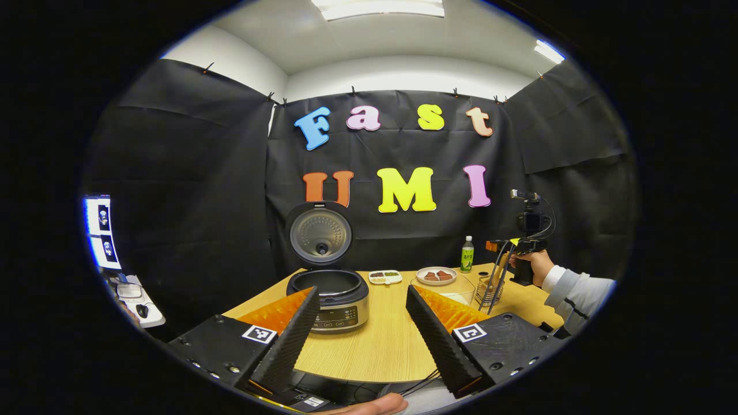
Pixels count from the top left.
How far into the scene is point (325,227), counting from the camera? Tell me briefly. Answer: Estimated at 57.6 centimeters.
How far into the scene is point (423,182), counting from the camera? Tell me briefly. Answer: Estimated at 102.8 centimeters.
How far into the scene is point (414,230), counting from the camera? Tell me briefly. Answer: Estimated at 102.7 centimeters.
